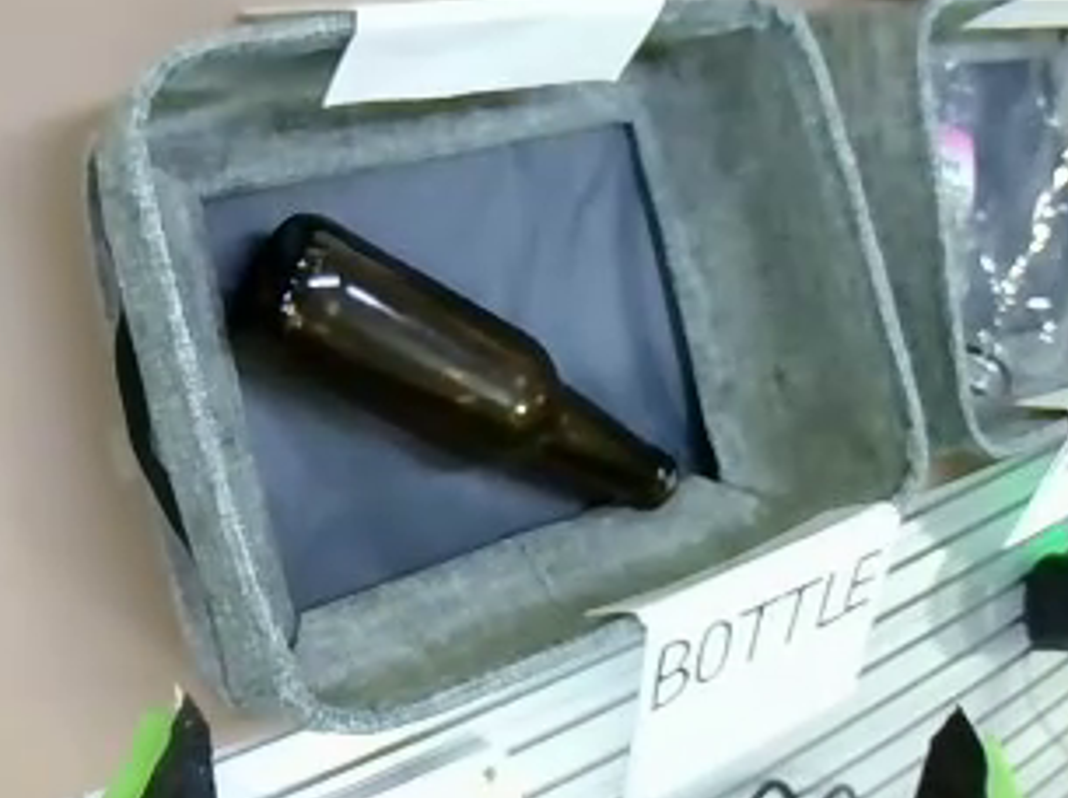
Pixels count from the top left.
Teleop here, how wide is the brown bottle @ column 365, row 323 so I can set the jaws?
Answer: 5.1 centimetres
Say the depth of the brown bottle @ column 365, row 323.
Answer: 43.2 centimetres
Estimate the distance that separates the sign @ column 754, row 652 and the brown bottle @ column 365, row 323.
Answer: 19.0 centimetres
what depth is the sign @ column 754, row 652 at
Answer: 46.9 centimetres
